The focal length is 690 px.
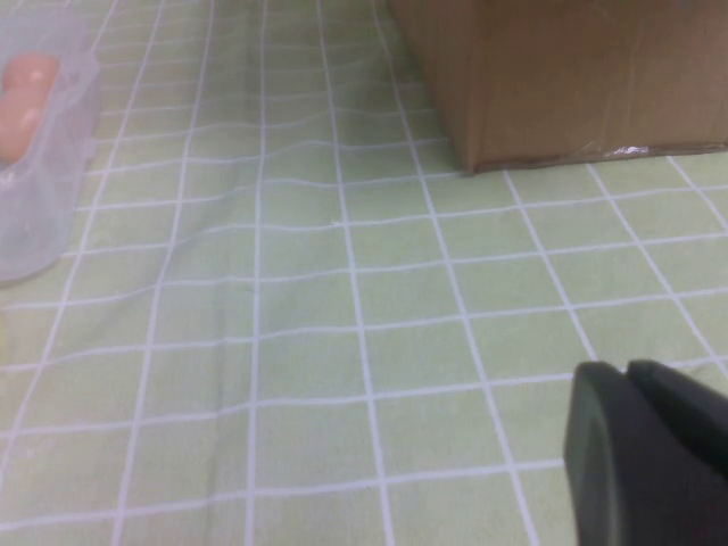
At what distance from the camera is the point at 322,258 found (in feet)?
1.144

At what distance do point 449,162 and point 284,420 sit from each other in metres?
0.203

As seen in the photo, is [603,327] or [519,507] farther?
[603,327]

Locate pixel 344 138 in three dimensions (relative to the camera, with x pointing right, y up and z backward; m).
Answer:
(-0.007, 0.091, -0.439)

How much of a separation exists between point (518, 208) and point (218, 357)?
17.7 cm

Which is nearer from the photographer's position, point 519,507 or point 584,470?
point 584,470

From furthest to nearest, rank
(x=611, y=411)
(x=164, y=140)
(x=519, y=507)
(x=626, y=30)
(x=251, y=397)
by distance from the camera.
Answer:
(x=164, y=140) > (x=626, y=30) > (x=251, y=397) > (x=519, y=507) > (x=611, y=411)

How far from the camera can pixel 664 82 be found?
1.202ft

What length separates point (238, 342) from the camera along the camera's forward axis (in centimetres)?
30.8

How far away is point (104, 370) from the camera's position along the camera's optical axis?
11.90 inches

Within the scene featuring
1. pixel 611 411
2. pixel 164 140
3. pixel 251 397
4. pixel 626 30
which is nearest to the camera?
pixel 611 411

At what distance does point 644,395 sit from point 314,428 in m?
0.186

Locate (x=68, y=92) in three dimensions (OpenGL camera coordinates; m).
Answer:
(-0.157, 0.104, -0.381)

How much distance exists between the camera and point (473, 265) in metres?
0.337

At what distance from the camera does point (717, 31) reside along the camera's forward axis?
1.148 feet

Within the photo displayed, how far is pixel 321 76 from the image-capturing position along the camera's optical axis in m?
0.508

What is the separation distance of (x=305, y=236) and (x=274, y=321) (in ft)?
0.212

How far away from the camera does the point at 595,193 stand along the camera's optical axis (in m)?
0.374

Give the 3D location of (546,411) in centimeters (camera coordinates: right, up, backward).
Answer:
(7.5, -5.1, -26.9)

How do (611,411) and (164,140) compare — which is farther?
(164,140)

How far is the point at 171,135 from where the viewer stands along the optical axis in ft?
1.496

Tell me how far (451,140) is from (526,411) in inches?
8.22

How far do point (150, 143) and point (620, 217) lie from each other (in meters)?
0.291
